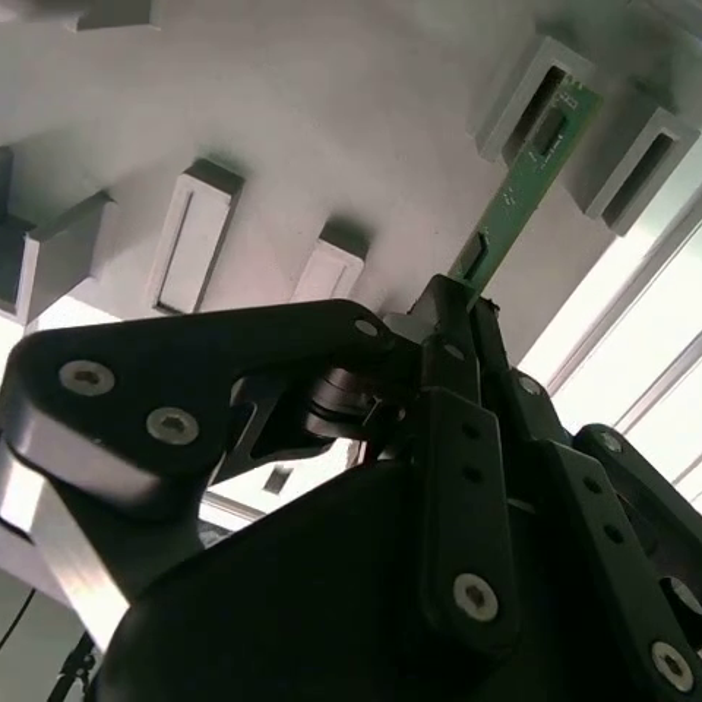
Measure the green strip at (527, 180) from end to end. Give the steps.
Physical span ≈ 5.8 cm
Edges: (466, 282), (584, 86)
Span in the image = √((584 - 466)² + (282 - 86)²) = 229 px
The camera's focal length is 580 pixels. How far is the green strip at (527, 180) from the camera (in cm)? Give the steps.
Depth = focal length × physical span / span in the image = 580 × 5.8 / 229 = 14.7 cm
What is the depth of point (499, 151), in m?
0.17
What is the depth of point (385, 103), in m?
0.18
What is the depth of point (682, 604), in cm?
9.3
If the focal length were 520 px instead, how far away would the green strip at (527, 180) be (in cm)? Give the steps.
Depth = focal length × physical span / span in the image = 520 × 5.8 / 229 = 13.2 cm
